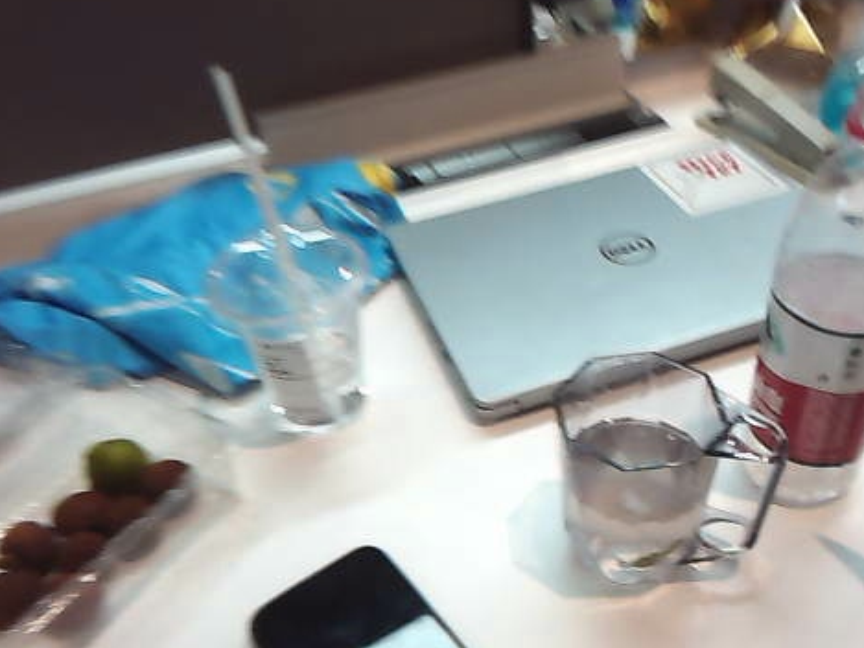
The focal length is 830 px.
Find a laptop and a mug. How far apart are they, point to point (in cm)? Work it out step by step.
Laptop: at (651, 256), depth ≈ 61.8 cm
Mug: at (645, 422), depth ≈ 43.0 cm
Offset in the image plane ≈ 12.2 cm
Depth offset = 61.8 − 43.0 = 18.8 cm
Distance = √(offset in the image plane² + depth offset²) = √(12.2² + 18.8²) = 22.4 cm
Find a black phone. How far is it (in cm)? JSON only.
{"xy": [350, 632], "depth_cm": 41.9}
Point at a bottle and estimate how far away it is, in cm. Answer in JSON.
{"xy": [852, 264], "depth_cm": 36.5}
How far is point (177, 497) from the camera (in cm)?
44.3
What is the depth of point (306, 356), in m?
0.485
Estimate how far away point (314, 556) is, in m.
0.467
